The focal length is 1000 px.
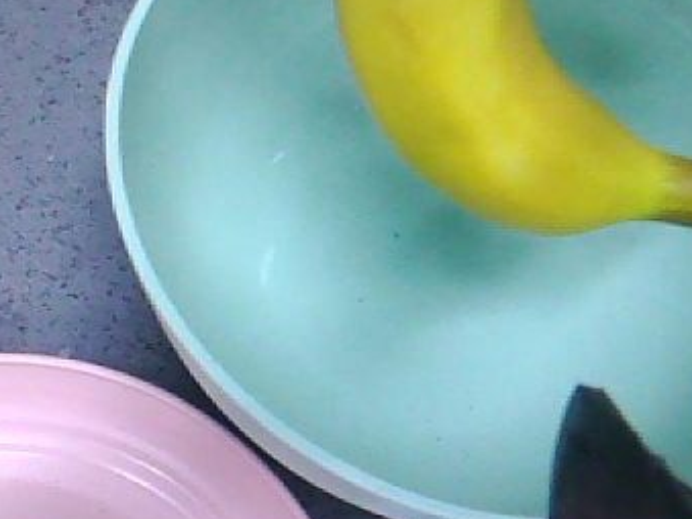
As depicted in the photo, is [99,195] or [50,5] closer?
[99,195]

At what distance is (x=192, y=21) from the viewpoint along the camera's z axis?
0.27m

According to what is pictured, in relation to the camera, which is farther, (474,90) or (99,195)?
(99,195)

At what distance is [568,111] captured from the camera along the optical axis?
0.23 meters

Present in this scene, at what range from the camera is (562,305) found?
321mm

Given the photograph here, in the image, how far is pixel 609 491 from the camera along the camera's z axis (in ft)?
0.34

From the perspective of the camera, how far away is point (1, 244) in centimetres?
31.5

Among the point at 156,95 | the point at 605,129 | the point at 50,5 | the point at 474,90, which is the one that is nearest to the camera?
the point at 474,90

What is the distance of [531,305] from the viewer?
0.33 meters

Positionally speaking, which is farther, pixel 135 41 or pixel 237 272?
pixel 237 272

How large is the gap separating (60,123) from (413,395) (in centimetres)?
15.3

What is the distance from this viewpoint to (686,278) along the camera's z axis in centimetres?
29.9

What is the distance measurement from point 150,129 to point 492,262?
0.428 ft

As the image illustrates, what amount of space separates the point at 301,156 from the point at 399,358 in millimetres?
76

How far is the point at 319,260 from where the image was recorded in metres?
0.32

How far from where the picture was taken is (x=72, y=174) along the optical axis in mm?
332

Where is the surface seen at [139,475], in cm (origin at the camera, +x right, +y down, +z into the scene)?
(-5.8, 6.0, 27.6)

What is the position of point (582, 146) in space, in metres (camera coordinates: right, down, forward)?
(0.054, -0.026, 0.235)

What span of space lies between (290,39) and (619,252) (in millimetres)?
122

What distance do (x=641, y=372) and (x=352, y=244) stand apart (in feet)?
0.32

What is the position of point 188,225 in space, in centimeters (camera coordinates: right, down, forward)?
(-4.5, -1.0, 28.2)

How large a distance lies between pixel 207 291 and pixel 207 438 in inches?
1.62

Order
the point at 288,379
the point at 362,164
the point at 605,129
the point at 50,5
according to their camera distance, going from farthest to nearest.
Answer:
the point at 50,5 → the point at 362,164 → the point at 288,379 → the point at 605,129
